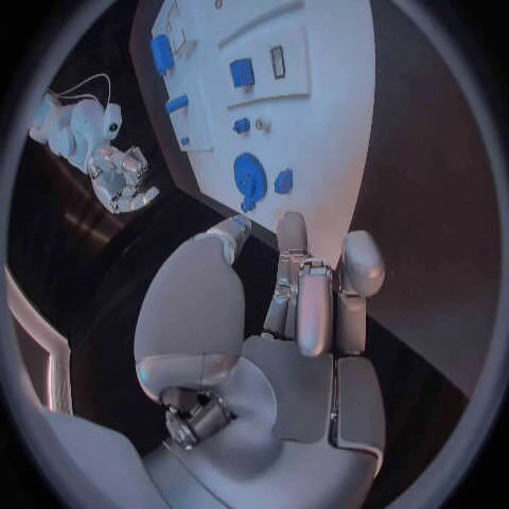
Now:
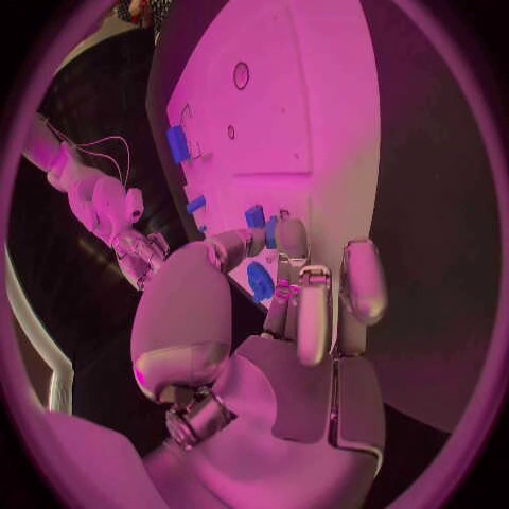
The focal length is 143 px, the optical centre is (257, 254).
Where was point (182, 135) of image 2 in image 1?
[166, 42]
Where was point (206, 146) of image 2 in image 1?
[190, 32]
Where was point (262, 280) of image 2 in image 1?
[251, 168]
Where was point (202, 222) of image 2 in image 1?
[184, 135]
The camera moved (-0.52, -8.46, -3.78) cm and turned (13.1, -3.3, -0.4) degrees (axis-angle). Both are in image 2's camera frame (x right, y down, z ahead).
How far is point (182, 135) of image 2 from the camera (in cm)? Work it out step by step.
Match in image 1: (166, 42)
Lens distortion: too large to triangulate
Estimated depth ≈ 22.3 cm
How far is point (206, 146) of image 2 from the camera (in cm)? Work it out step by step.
Match in image 1: (190, 32)
Lens distortion: too large to triangulate
Estimated depth ≈ 18.2 cm
